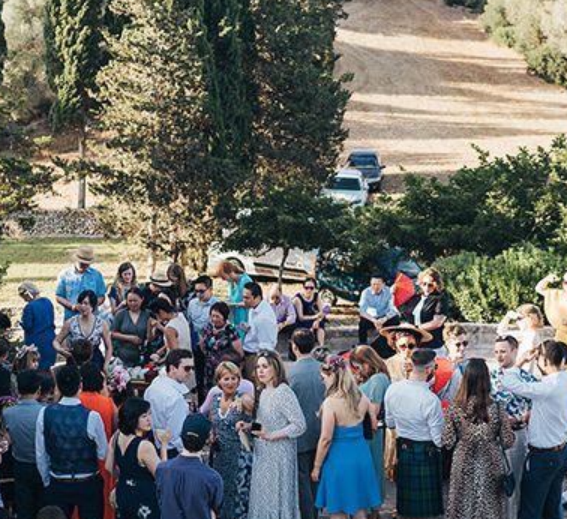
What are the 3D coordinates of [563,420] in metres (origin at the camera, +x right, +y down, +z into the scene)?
(1.97, 1.14, 8.13)

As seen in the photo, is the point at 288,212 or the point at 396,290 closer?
the point at 396,290

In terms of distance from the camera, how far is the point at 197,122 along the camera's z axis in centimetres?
2651

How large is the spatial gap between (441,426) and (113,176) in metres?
18.8

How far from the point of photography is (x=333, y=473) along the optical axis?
27.9 ft

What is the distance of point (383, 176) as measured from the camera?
4599 centimetres

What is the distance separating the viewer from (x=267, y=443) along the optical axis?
8.43m

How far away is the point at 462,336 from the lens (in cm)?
1018

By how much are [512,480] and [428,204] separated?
13.3m

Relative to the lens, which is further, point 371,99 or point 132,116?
point 371,99

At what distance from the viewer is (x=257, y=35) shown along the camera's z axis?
3484 centimetres

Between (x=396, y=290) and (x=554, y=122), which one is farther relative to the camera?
(x=554, y=122)

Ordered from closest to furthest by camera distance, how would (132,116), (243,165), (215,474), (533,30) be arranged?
1. (215,474)
2. (132,116)
3. (243,165)
4. (533,30)

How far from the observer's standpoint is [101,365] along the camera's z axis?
10.8 meters

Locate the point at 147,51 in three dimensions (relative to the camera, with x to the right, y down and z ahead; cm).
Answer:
(-308, -471, 2651)

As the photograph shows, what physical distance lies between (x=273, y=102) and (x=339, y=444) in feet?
89.5

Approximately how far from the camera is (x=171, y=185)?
26.3m

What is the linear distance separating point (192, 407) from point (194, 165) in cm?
1585

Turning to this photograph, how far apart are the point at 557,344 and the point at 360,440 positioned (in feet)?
5.23

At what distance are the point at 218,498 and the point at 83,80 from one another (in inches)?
1165

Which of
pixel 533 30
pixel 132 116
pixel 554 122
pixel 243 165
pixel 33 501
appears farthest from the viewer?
pixel 533 30

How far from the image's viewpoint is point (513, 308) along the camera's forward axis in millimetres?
17593

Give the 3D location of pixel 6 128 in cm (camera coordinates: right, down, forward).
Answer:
(-529, -251, 2242)
